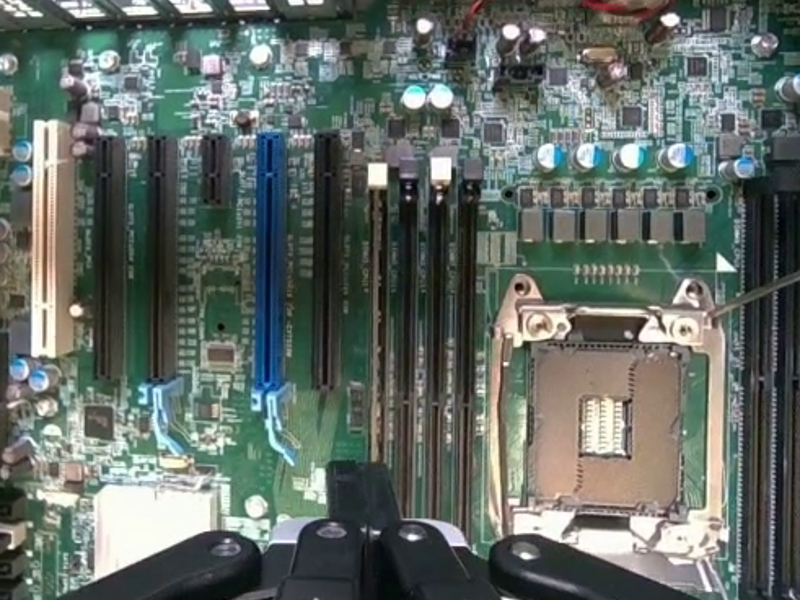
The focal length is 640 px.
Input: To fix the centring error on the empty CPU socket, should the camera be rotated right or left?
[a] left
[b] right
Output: b
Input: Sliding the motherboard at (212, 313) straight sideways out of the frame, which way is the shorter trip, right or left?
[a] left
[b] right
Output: a
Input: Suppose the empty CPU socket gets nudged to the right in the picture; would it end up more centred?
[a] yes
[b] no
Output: b
